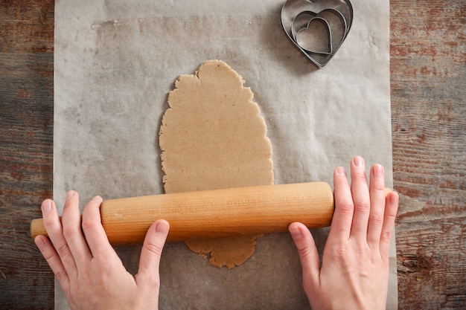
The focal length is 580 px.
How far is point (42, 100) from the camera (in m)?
0.706
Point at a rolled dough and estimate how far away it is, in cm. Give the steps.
Position in the image: (214, 146)
Edge pixels: (205, 62), (228, 267)
Apparent span = sqrt((228 - 205)^2 + (267 - 62)^2) = 206 px
Real span: about 24.4 cm
Distance = focal length * real span / apparent span = 580 * 24.4 / 206 = 68.7 cm
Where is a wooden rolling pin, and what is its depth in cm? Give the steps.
Position in the image: (216, 213)
Edge pixels: (30, 227), (332, 202)
Apparent span = sqrt((332 - 30)^2 + (227 - 202)^2) = 303 px
Real span: about 33.2 cm
Distance = focal length * real span / apparent span = 580 * 33.2 / 303 = 63.6 cm
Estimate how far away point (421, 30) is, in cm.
71.3
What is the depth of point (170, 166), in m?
0.688
